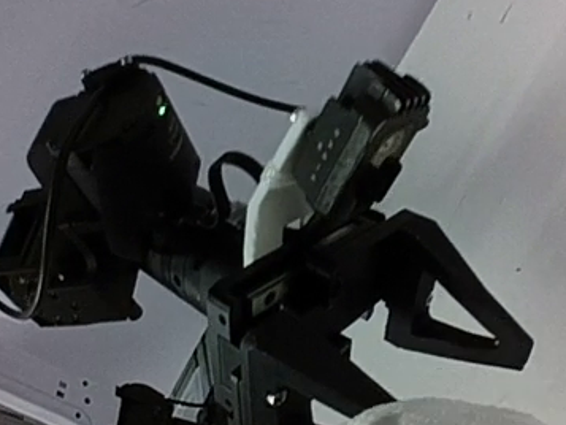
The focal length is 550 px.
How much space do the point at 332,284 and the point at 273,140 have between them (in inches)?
17.61

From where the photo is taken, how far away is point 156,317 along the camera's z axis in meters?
0.729

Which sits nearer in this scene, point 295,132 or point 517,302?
point 295,132

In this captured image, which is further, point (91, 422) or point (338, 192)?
point (91, 422)

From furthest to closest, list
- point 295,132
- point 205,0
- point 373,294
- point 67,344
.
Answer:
point 67,344 → point 205,0 → point 373,294 → point 295,132

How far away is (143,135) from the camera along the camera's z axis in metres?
0.224

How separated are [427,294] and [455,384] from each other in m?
0.139

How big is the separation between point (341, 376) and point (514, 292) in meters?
0.204

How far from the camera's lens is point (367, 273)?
0.775 feet

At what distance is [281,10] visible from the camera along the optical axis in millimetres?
595

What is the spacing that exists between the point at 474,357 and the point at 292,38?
47.2 cm

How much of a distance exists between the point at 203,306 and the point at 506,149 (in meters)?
0.269

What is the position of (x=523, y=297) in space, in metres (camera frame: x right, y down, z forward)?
(0.154, 0.055, 0.324)

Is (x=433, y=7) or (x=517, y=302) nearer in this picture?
(x=517, y=302)

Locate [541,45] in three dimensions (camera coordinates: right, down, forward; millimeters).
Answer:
(210, -139, 399)

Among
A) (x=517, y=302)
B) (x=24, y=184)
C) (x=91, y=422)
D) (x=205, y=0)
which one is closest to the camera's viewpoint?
(x=517, y=302)

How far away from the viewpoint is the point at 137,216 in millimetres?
248

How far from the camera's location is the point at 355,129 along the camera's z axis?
0.564 ft

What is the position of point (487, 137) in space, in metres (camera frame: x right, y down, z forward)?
(0.166, -0.062, 0.422)

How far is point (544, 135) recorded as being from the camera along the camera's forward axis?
36.0 cm

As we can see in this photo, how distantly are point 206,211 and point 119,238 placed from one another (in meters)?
0.045

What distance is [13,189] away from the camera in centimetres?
61.7

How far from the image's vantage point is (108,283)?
280 mm
